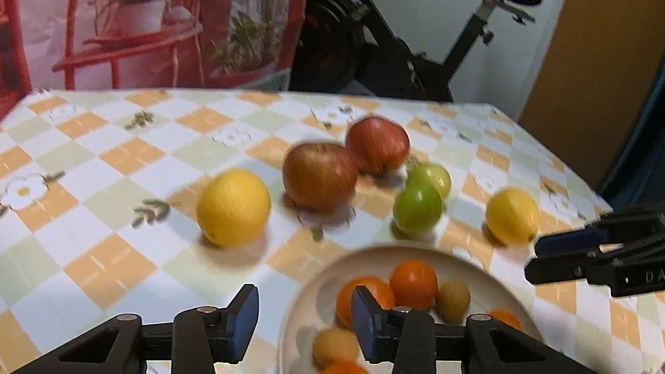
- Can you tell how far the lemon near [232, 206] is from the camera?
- 10 in.
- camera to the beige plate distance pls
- 9 in.
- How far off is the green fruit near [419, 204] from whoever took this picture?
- 12 in.
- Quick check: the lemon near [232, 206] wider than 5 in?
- No.
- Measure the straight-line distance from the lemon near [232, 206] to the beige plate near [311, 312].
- 4 in.
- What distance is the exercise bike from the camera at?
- 54 in.
